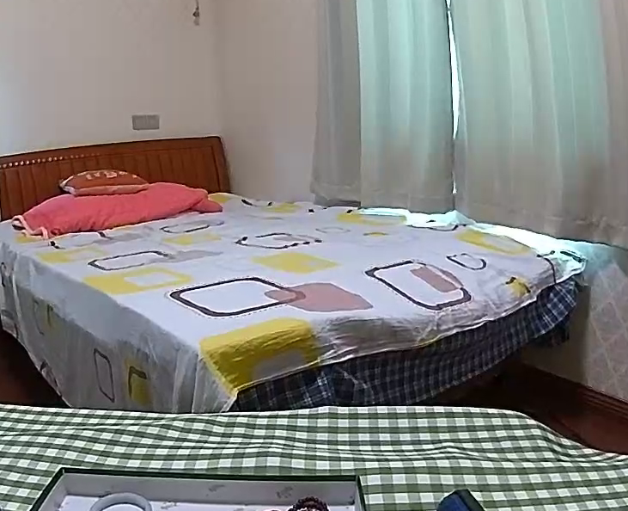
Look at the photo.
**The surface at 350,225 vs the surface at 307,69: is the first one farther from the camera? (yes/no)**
No.

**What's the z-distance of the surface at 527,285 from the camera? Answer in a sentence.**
I'd estimate 148 centimeters.

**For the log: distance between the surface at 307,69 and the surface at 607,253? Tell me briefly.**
About 169 centimeters apart.

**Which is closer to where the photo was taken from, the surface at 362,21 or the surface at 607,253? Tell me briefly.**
Should be the surface at 607,253.

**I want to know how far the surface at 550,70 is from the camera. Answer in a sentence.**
It's about 162 centimeters away.

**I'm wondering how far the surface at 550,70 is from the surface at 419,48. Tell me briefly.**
Looks like 56 centimeters.

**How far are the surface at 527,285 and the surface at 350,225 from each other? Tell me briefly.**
77 centimeters or so.

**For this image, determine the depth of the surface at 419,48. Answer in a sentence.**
The camera is 199 centimeters from the surface at 419,48.

